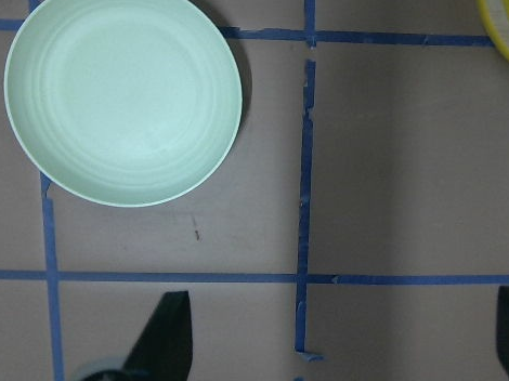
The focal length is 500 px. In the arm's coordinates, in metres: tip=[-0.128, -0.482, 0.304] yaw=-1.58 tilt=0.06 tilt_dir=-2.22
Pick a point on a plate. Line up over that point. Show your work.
Plate: at (121, 83)
Where the gripper would land: (300, 134)
Gap right in the picture ≈ -0.160 m
Gap up in the picture ≈ 0.053 m
Picture right, in the arm's axes = (cos(yaw), sin(yaw)) = (cos(-1.58), sin(-1.58)) = (-0.009, -1.000)
Picture up, in the arm's axes = (-sin(yaw), cos(yaw)) = (1.000, -0.009)
Move = gap right · picture right + gap up · picture up = -0.160 · (-0.009, -1.000) + 0.053 · (1.000, -0.009) = (0.054, 0.160) m
Goal = tip + move = (-0.128, -0.482) + (0.054, 0.160) = (-0.074, -0.322) m
Length of the move = √(0.054² + 0.160²) = 0.169 m
Lined up before moving (within 0.02 m)? 0.169 ≥ 0.02, so no
